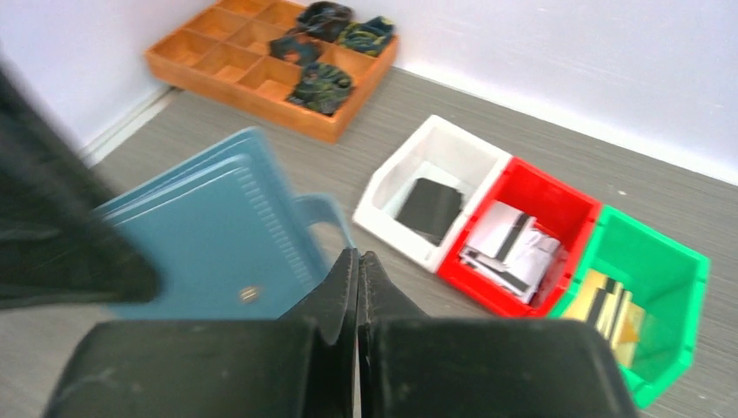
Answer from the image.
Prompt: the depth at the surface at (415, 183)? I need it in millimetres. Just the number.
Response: 516

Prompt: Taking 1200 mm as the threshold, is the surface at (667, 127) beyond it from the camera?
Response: No

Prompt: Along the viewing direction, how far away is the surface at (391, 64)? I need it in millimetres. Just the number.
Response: 694

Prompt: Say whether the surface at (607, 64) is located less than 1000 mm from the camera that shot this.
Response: Yes

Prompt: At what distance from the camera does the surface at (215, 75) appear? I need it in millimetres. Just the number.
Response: 642

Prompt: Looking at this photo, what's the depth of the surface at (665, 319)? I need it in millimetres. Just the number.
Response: 405

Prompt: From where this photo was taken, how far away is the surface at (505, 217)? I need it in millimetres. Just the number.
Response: 496

